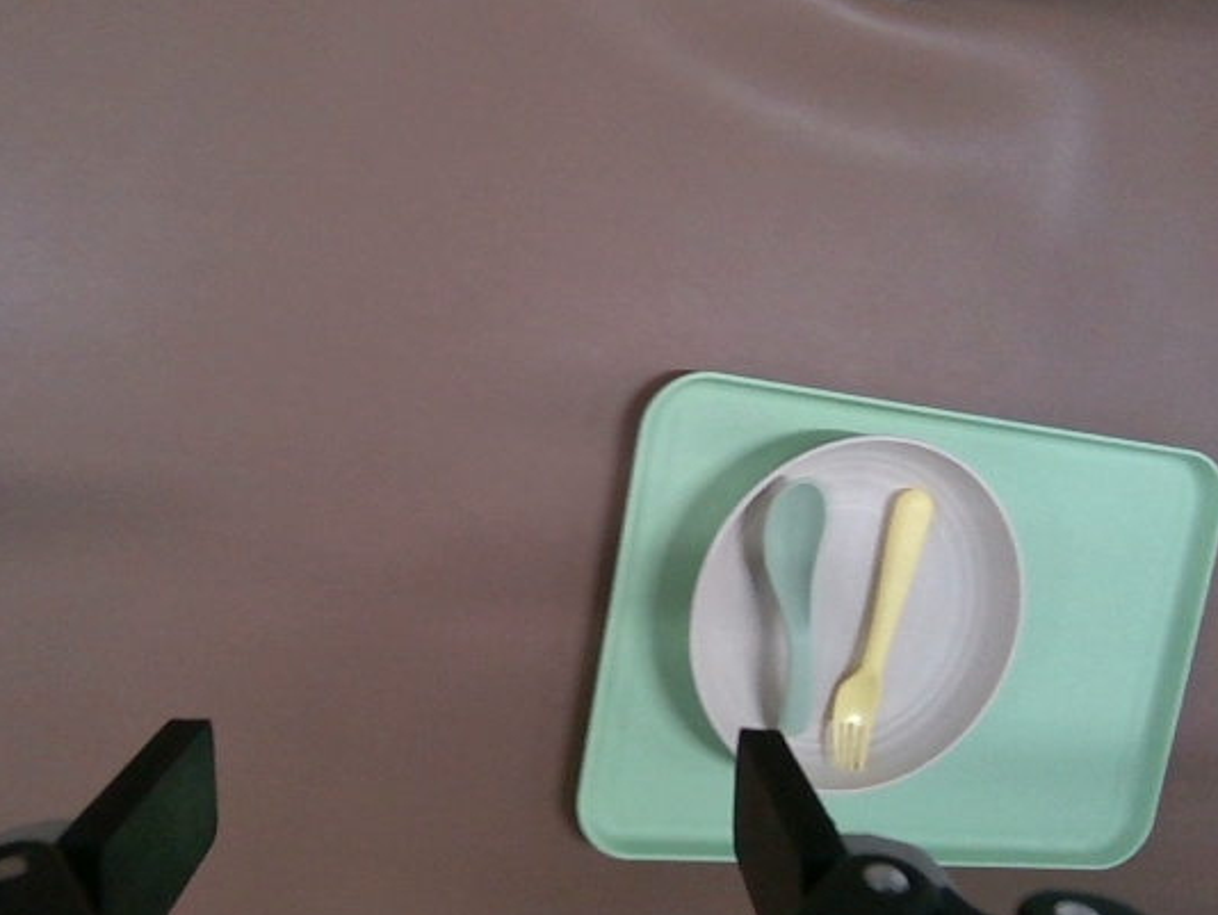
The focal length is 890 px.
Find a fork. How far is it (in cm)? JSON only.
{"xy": [856, 701], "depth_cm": 48.2}
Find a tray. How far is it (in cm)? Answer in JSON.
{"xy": [1054, 781], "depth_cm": 53.7}
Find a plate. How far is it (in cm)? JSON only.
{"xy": [952, 649], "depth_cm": 49.9}
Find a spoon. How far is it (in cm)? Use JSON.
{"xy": [794, 514], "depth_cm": 45.5}
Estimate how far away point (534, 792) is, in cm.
46.7
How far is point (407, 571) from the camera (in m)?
0.439
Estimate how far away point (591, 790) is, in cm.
46.8
